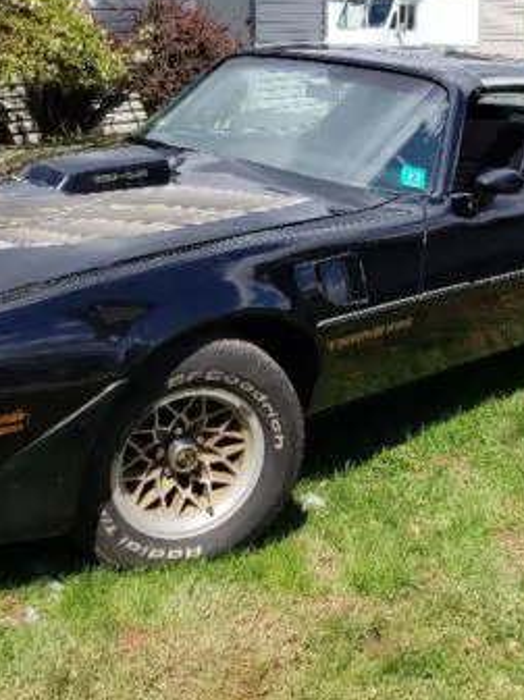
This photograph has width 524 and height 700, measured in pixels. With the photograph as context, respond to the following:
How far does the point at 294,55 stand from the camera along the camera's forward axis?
4.35 meters

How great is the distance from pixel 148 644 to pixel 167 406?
0.64 metres

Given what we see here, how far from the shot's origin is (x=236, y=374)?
3.00 m

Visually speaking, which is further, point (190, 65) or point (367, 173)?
point (190, 65)

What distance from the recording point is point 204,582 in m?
3.01

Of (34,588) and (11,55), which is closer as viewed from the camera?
(34,588)

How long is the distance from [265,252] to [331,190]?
65 centimetres

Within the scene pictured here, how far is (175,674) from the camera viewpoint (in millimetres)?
2656

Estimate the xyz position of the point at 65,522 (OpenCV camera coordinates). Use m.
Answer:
(-0.53, 0.46, 2.78)

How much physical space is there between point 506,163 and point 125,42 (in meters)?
7.36

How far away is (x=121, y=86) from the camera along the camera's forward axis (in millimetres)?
10809

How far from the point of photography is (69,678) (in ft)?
8.57

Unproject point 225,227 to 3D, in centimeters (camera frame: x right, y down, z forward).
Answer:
(-11, -38, 313)

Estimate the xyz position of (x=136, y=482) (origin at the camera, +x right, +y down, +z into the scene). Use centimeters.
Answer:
(-36, 38, 297)

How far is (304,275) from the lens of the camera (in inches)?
124

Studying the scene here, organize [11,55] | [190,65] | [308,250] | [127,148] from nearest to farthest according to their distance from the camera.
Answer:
[308,250] < [127,148] < [11,55] < [190,65]

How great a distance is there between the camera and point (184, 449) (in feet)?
9.81

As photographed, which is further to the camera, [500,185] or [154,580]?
[500,185]

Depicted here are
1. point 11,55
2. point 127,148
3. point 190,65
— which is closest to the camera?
point 127,148

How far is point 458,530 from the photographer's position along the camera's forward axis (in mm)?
3420

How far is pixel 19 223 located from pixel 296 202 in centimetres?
93

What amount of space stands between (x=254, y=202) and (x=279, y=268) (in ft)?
1.28

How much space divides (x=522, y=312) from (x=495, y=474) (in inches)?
27.7
